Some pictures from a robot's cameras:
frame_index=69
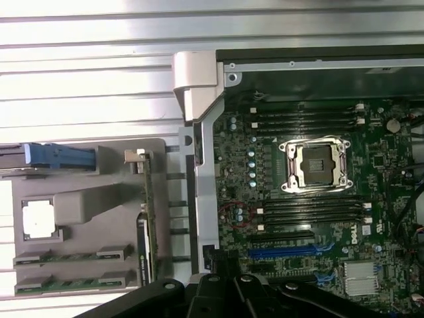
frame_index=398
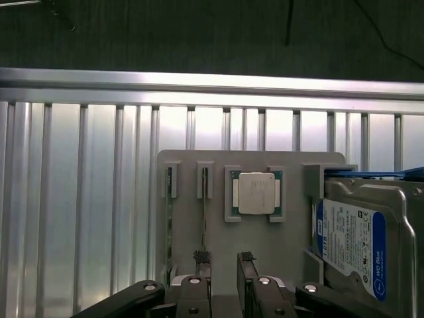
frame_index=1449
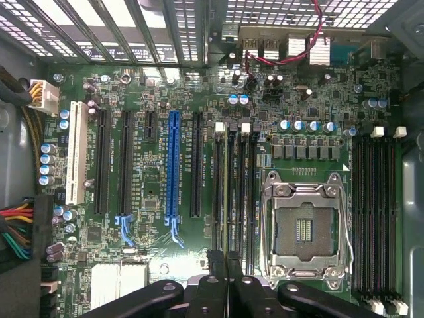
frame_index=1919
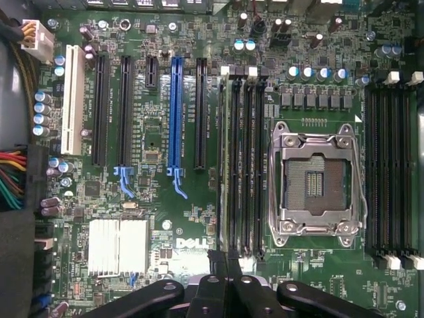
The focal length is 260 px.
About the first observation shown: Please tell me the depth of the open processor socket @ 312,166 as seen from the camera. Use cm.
36

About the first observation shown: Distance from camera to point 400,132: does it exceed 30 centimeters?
Yes

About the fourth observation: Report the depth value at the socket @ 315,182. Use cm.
22

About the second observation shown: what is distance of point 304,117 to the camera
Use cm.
30

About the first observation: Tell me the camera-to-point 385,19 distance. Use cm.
39

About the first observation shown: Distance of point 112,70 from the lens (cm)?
38

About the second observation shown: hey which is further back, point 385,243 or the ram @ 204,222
ram @ 204,222

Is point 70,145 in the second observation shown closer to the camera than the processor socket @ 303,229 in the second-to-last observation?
No

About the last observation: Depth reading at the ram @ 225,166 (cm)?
22

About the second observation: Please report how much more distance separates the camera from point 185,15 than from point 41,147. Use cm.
87

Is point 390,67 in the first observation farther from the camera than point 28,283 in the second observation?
No

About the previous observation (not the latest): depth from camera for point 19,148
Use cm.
21

